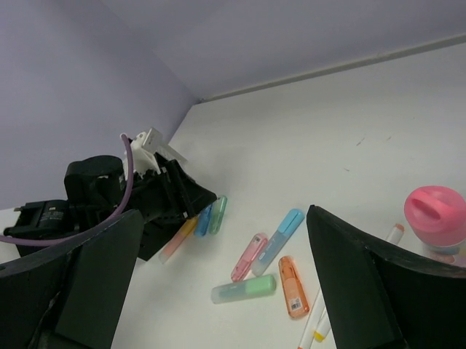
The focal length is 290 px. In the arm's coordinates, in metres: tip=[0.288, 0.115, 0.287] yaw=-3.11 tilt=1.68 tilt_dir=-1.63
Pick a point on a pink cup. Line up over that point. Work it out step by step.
Pink cup: pixel (436, 210)
Where the gripper would land: (384, 347)
Gap right in the image ≈ 0.096 m
Gap up in the image ≈ 0.045 m
Image right, in the arm's axes = (cos(yaw), sin(yaw)) = (cos(-3.11), sin(-3.11)) = (-1.000, -0.032)
Image up, in the arm's axes = (-sin(yaw), cos(yaw)) = (0.032, -1.000)
Move = gap right × image right + gap up × image up = 0.096 × (-1.000, -0.032) + 0.045 × (0.032, -1.000) = (-0.095, -0.048) m
Target = tip + move = (0.288, 0.115) + (-0.095, -0.048) = (0.193, 0.067) m
Length of the move = √((-0.095)² + (-0.048)²) = 0.106 m
Lined up to begin with (within 0.02 m)? 0.106 ≥ 0.02, so no
